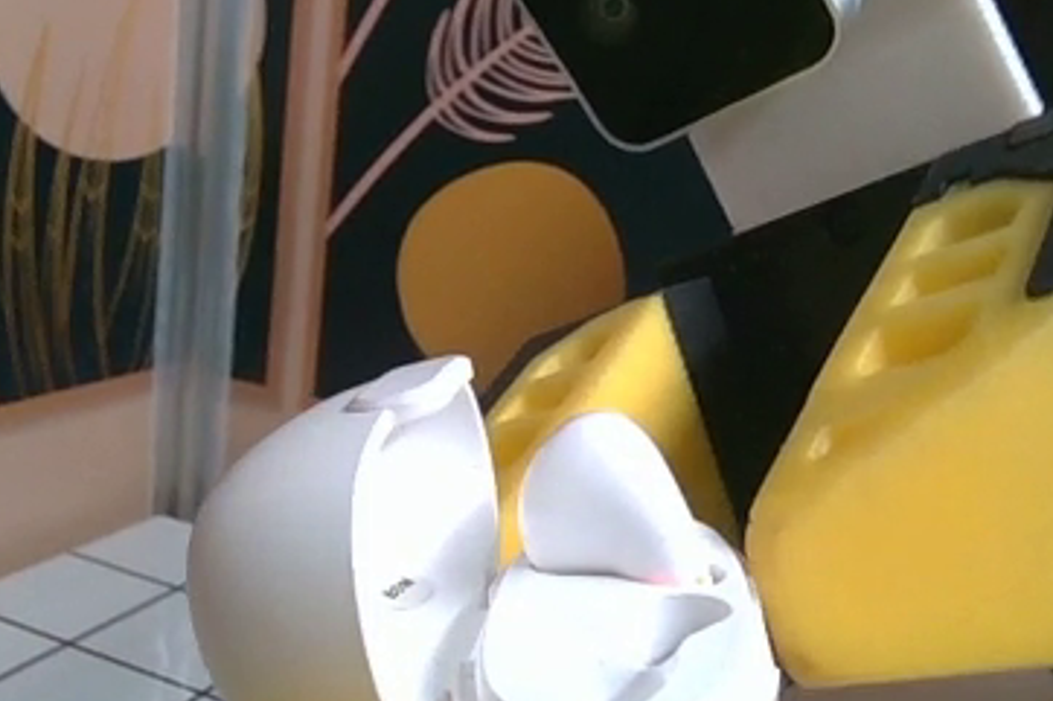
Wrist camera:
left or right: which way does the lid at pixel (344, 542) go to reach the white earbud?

right

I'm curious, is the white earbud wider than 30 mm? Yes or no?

No.

